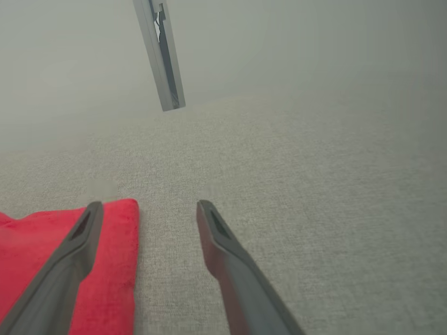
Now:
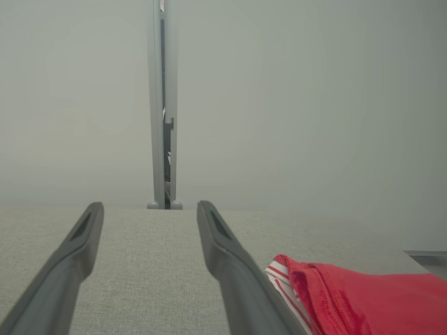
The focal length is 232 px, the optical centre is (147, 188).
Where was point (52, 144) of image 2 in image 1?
[43, 79]
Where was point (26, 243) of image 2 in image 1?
[33, 168]
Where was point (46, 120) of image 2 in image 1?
[27, 53]
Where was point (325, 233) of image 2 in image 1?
[359, 84]
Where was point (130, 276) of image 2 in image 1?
[136, 168]
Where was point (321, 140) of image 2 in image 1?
out of view
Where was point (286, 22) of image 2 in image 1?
out of view
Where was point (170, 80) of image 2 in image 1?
out of view
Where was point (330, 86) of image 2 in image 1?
out of view
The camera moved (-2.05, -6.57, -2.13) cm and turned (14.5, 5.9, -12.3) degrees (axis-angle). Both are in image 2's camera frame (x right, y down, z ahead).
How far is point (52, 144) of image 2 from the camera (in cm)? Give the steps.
In image 1: (43, 79)
Lens distortion: small
With the camera's turn undone = (43, 79) rotated by (-14.5, -5.9, 12.3) degrees = (43, 120)
Parallax in y = 120 − 144 = -24 px
Pixels from centre = 120 − 188 = -68 px
Depth = (focal length × move down − pixels from centre × move ahead) / parallax = (232 × (-6.57) − (-68) × (-2.13)) / (-24) = (-1524.24 − 144.84) / (-24) = -1669.08 / (-24) = 69.5 cm
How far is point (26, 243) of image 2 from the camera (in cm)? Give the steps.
In image 1: (33, 168)
Lens distortion: small
With the camera's turn undone = (33, 168) rotated by (-14.5, -5.9, 12.3) degrees = (3, 199)
Parallax in y = 199 − 243 = -44 px
Pixels from centre = 199 − 188 = 11 px
Depth = (focal length × move down − pixels from centre × move ahead) / parallax = (232 × (-6.57) − 11 × (-2.13)) / (-44) = (-1524.24 − (-23.43)) / (-44) = -1500.81 / (-44) = 34.1 cm
